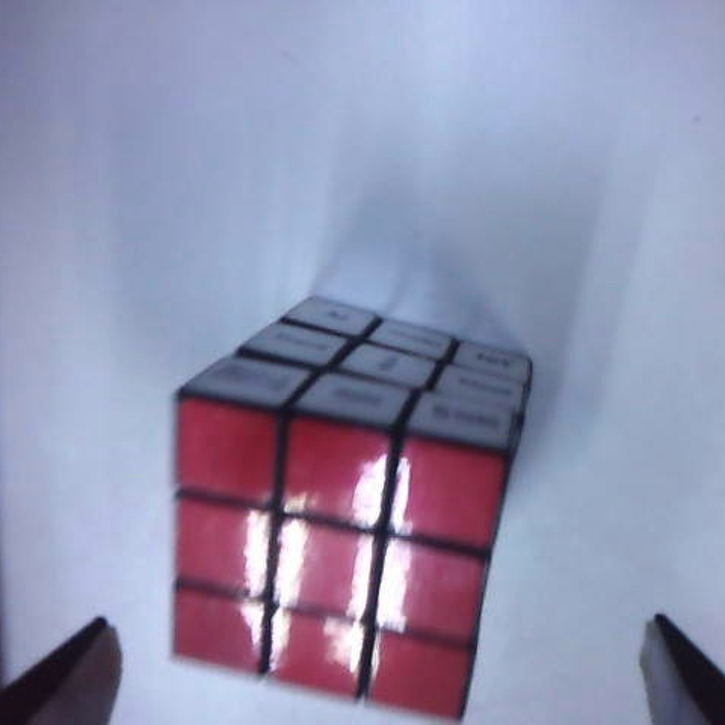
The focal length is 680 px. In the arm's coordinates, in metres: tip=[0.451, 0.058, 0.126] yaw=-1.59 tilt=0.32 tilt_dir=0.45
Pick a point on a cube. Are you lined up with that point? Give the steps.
Cube: at (343, 449)
Where the gripper would land: (417, 538)
Error right in the image ≈ -0.012 m
Error up in the image ≈ 0.016 m
Image right, in the arm's axes = (cos(yaw), sin(yaw)) = (cos(-1.59), sin(-1.59)) = (-0.019, -1.000)
Image up, in the arm's axes = (-sin(yaw), cos(yaw)) = (1.000, -0.019)
Move = error right · image right + error up · image up = -0.012 · (-0.019, -1.000) + 0.016 · (1.000, -0.019) = (0.016, 0.012) m
New position = tip + move = (0.451, 0.058) + (0.016, 0.012) = (0.467, 0.070) m
Length of the move = √(0.016² + 0.012²) = 0.02000 m
Lined up (within 0.02 m)? 0.02000 ≥ 0.02, so no
